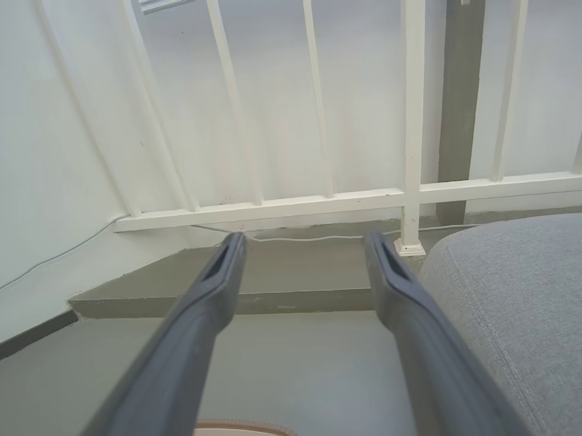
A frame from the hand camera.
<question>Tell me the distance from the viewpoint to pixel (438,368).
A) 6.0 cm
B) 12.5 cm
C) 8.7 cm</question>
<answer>A)</answer>
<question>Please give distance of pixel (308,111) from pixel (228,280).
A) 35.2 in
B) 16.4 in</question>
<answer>A)</answer>
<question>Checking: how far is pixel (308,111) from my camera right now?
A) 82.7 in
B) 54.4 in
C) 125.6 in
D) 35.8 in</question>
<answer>D)</answer>
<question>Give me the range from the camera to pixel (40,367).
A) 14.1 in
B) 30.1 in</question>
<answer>B)</answer>
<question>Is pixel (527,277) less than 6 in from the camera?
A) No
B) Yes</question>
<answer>A)</answer>
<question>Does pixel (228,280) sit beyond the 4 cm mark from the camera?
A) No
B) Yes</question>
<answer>B)</answer>
